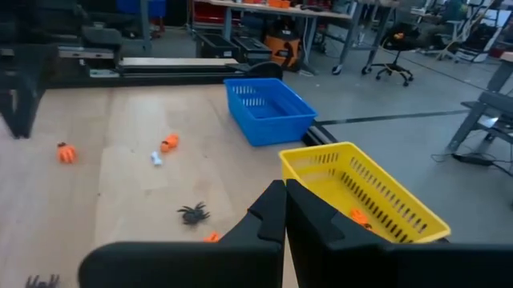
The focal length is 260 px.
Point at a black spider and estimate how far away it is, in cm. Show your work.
Location: (195, 215)
Endpoints: (183, 218), (205, 206)
Span in pixels = √((205 − 183)² + (218 − 206)²) = 25 px
Physical span ≈ 2.8 cm
Distance = focal length × physical span ÷ span in pixels = 260 × 2.8 ÷ 25 = 29.1 cm
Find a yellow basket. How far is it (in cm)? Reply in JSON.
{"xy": [333, 169], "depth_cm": 35.6}
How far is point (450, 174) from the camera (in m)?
1.96
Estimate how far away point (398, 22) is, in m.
3.28
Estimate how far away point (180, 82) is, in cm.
55.9
